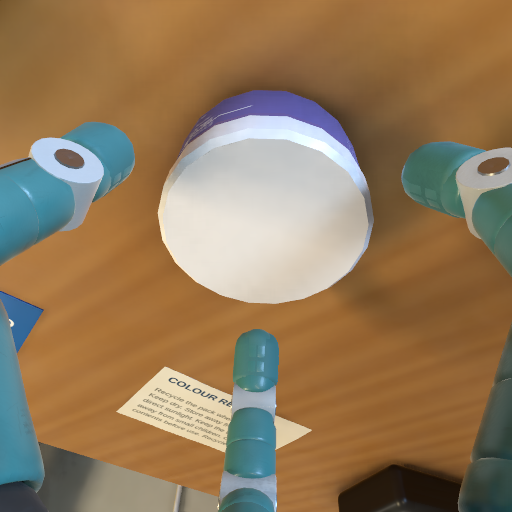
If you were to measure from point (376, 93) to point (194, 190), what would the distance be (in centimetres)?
7.5

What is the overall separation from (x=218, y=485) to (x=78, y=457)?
2.468 feet

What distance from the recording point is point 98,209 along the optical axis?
0.184 metres

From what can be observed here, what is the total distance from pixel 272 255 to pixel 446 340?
145mm

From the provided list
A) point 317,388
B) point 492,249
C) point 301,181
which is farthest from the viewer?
point 317,388

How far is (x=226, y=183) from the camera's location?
0.127 metres

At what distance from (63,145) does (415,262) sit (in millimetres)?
161

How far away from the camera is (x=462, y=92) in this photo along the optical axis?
145 mm

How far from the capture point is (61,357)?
10.26 inches

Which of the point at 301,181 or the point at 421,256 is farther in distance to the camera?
the point at 421,256

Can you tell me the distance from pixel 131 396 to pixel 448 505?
0.878 ft

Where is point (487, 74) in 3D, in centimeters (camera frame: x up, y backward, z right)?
(6.3, -14.0, 8.0)

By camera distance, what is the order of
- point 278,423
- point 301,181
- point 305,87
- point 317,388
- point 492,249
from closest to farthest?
point 492,249, point 301,181, point 305,87, point 317,388, point 278,423

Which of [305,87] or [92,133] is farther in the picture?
[305,87]

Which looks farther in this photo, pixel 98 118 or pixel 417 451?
pixel 417 451

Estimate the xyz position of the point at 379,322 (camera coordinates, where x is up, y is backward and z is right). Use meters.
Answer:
(-0.037, -0.226, 0.069)

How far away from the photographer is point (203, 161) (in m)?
0.122

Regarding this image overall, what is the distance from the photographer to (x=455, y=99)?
5.76 inches

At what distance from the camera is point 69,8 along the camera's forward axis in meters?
0.133

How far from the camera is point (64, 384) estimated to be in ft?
0.923

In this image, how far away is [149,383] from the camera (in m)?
0.276

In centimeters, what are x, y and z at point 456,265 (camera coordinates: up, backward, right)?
(-0.5, -19.7, 9.7)

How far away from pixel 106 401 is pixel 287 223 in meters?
0.229
